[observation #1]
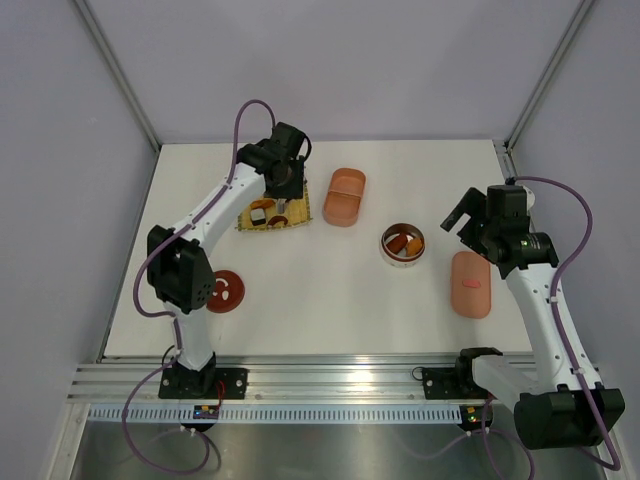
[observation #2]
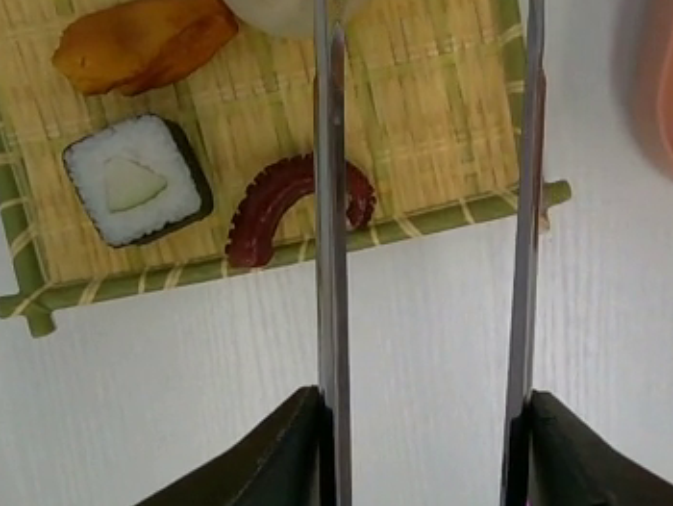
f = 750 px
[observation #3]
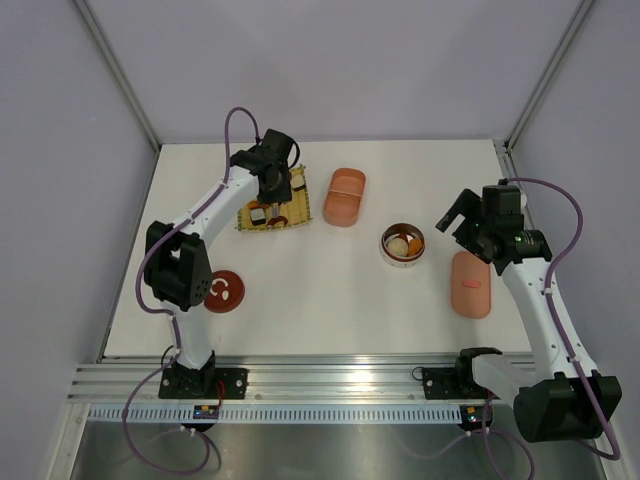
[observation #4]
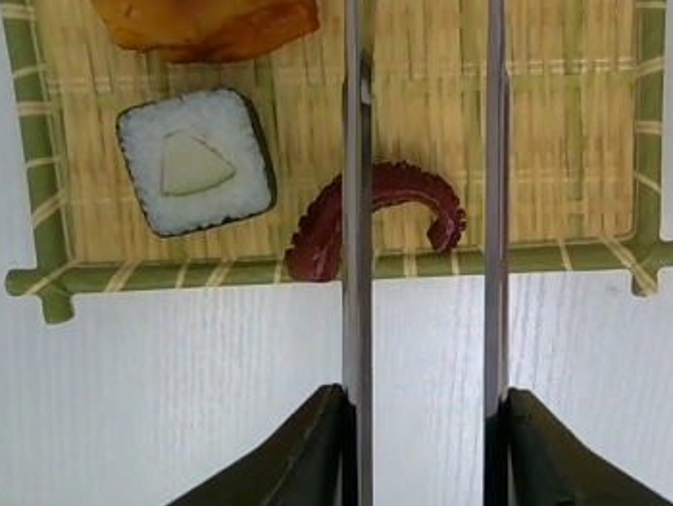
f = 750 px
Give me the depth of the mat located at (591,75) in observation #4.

About 245 millimeters.

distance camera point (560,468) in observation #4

About 97 millimeters.

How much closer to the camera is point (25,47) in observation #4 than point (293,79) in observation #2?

41 millimeters.

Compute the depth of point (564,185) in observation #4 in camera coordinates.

About 251 millimeters.

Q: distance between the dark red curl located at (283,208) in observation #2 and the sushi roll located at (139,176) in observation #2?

About 53 millimeters.

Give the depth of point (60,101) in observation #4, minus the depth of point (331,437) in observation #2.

121 millimeters.

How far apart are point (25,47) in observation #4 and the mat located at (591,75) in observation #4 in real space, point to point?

About 183 millimeters.

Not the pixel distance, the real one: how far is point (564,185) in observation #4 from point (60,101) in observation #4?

About 169 millimeters.

